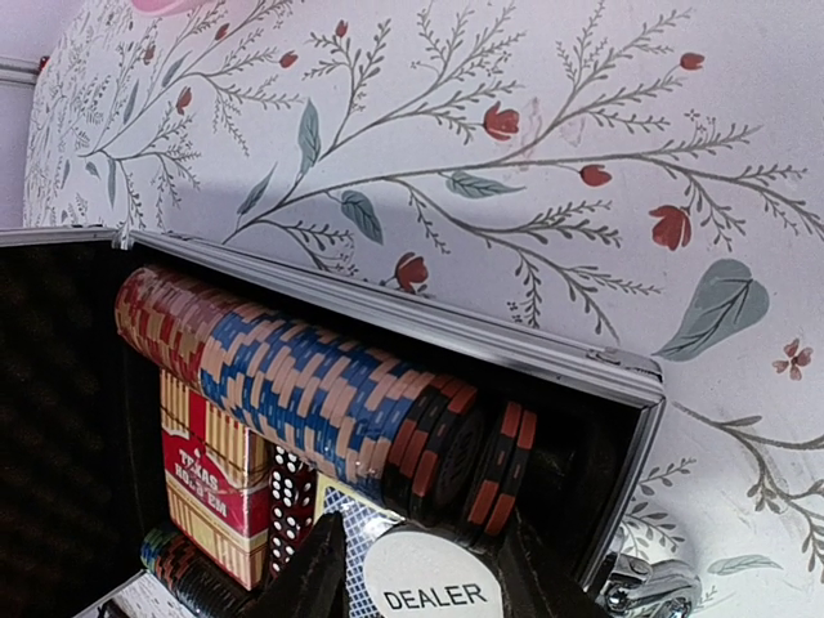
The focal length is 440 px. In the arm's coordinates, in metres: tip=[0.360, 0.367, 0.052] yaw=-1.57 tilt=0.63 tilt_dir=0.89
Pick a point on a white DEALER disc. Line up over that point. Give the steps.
White DEALER disc: pixel (419, 573)
Going straight down, the gripper lands at: (423, 528)
Gap right in the picture ≈ -0.007 m
Gap up in the picture ≈ -0.023 m
Picture right, in the arm's axes = (cos(yaw), sin(yaw)) = (cos(-1.57), sin(-1.57)) = (0.001, -1.000)
Picture up, in the arm's axes = (-sin(yaw), cos(yaw)) = (1.000, 0.001)
Move = gap right × picture right + gap up × picture up = -0.007 × (0.001, -1.000) + (-0.023) × (1.000, 0.001) = (-0.023, 0.007) m
New position = tip + move = (0.360, 0.367) + (-0.023, 0.007) = (0.337, 0.374) m
Length of the move = √((-0.023)² + 0.007²) = 0.024 m
Already lined up (within 0.02 m)? 0.024 ≥ 0.02, so no
